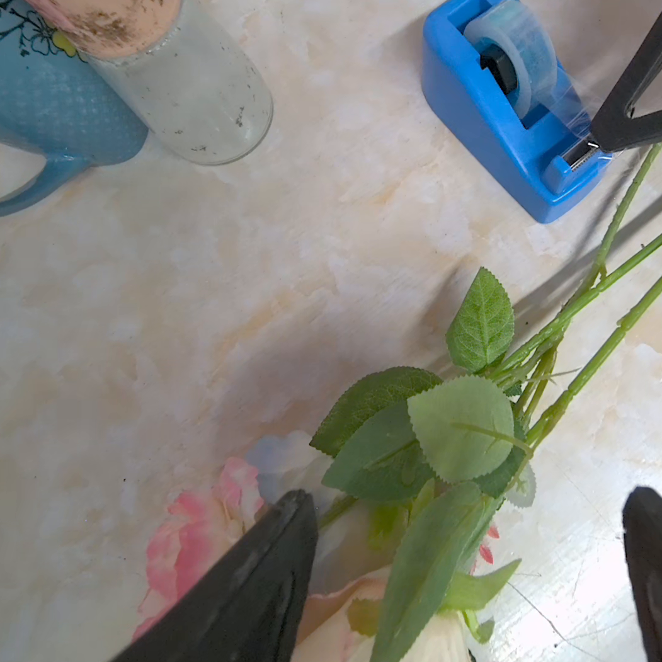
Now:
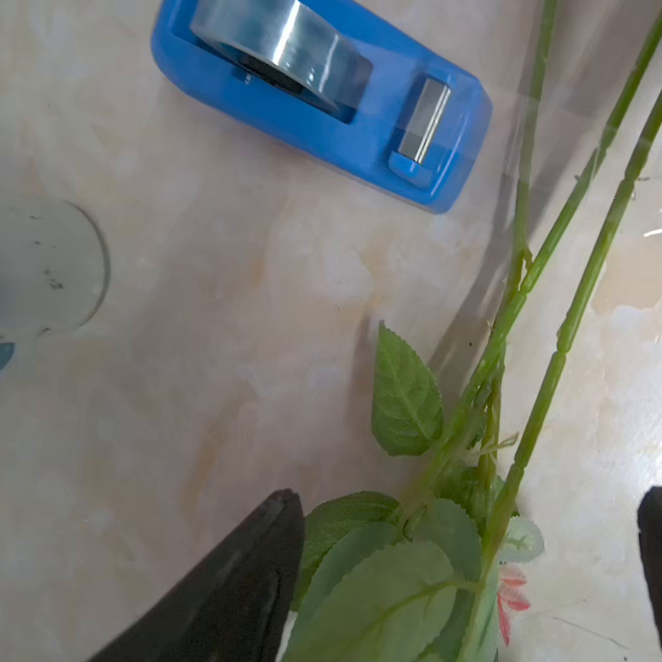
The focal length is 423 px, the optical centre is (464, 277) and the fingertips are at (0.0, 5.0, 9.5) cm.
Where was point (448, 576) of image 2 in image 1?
[510, 433]
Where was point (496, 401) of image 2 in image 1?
[551, 356]
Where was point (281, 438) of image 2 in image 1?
[338, 330]
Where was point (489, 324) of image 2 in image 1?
[556, 308]
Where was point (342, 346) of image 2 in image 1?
[427, 280]
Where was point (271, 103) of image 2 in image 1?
[488, 88]
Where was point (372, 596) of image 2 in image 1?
[470, 405]
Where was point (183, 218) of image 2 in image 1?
[344, 134]
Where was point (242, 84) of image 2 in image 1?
[477, 67]
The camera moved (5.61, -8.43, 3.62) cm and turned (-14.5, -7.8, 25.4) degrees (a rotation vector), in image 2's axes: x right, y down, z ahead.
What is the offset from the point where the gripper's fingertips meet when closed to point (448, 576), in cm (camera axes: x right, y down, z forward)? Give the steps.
Match in image 1: (510, 433)
Lens distortion: small
Without the rotation = (510, 433) rotated by (14.5, 7.8, -25.4) degrees = (603, 280)
Parallax in y = 280 − 576 = -296 px
Pixels from centre = 280 − 277 = 3 px
Depth = (focal length × move down − pixels from centre × move ahead) ÷ parallax = (423 × (-8.43) − 3 × 3.62) ÷ (-296) = (-3565.89 − 10.86) ÷ (-296) = -3576.75 ÷ (-296) = 12.1 cm
Right of the camera ≈ -0.5 cm
Down from the camera ≈ 8.0 cm
From the fingertips = (right, down, depth) − fingertips = (-0.5, 8.0, 12.1) − (0.0, 5.0, 9.5) = (-0.5, 3.0, 2.6) cm
Would closing now pinch that exact spot? no
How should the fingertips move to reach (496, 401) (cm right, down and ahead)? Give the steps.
Match in image 1: (551, 356)
Lens distortion: small
Without the rotation = (551, 356) rotated by (14.5, 7.8, -25.4) degrees = (614, 193)
Parallax in y = 193 − 401 = -208 px
Pixels from centre = 193 − 277 = -84 px
Depth = (focal length × move down − pixels from centre × move ahead) ÷ parallax = (423 × (-8.43) − (-84) × 3.62) ÷ (-208) = (-3565.89 − (-304.08)) ÷ (-208) = -3261.81 ÷ (-208) = 15.7 cm
Right of the camera ≈ 1.2 cm
Down from the camera ≈ 4.3 cm
From the fingertips = (right, down, depth) − fingertips = (1.2, 4.3, 15.7) − (0.0, 5.0, 9.5) = (1.2, -0.7, 6.2) cm
Would closing now pinch that exact spot? no
